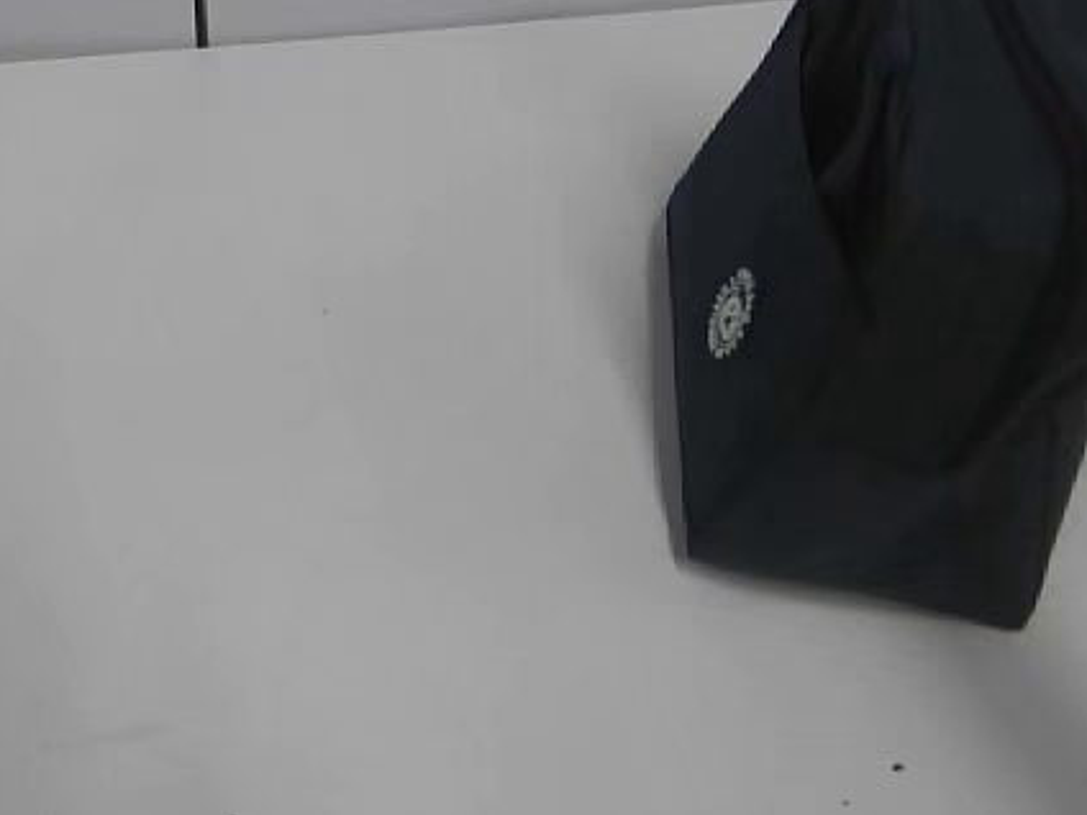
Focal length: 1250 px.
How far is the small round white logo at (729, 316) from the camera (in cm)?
44.4
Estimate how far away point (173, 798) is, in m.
0.372
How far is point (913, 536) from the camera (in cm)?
40.0
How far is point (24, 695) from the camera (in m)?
0.392
